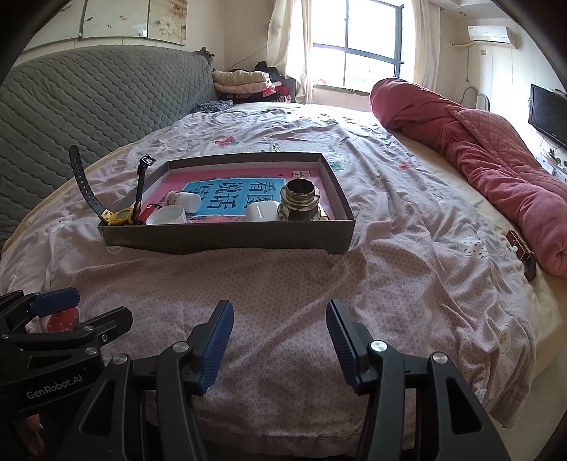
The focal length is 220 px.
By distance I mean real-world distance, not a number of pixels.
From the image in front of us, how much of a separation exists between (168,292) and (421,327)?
0.722 feet

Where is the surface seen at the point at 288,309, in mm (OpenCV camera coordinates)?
(6, 50, 173)

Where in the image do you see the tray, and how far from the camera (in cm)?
[226,241], 20.8 cm

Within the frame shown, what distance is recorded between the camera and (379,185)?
356 mm

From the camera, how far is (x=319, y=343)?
14.4 centimetres

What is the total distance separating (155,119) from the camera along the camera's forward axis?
33.78 inches

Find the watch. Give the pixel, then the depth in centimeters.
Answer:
(118, 216), 22.2 centimeters

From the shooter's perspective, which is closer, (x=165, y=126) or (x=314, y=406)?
(x=314, y=406)

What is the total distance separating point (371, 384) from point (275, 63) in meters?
2.96

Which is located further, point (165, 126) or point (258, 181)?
point (165, 126)

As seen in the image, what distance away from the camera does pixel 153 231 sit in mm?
199

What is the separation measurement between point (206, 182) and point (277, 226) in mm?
213

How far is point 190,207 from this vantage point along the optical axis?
25.1 cm

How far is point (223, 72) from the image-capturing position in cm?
144.2

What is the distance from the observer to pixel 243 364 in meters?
0.13

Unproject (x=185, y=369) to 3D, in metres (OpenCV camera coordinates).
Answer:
(-0.035, 0.045, 0.065)

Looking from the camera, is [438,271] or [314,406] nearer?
[314,406]

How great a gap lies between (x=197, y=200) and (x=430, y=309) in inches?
11.34

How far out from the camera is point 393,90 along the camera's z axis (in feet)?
2.32
